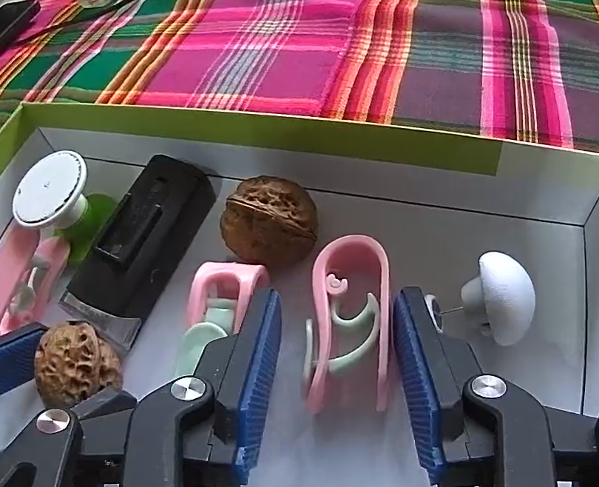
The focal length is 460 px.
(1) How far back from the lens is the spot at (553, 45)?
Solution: around 7.4 inches
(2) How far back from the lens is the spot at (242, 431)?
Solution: around 3.1 inches
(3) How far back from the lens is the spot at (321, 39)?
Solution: around 8.6 inches
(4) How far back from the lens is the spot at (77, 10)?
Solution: around 12.4 inches
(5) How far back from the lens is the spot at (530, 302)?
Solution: around 4.3 inches
